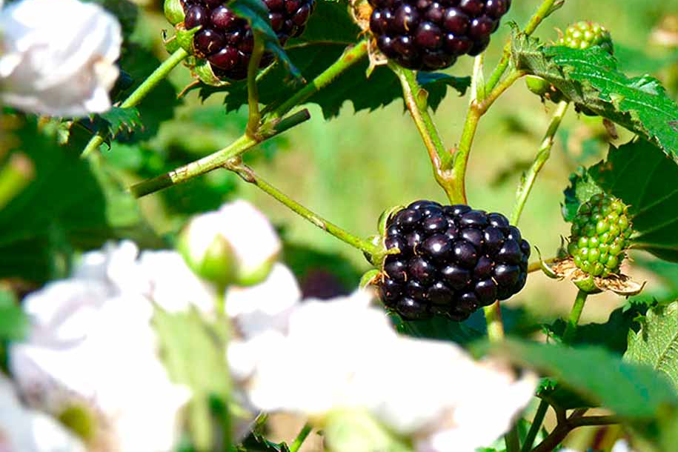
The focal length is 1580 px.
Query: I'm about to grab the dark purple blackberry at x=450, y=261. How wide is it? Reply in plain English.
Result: Looks like 0.022 m.
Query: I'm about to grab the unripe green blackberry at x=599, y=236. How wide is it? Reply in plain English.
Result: Looks like 0.011 m.
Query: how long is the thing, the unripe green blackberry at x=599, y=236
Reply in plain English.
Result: Maybe 0.016 m.
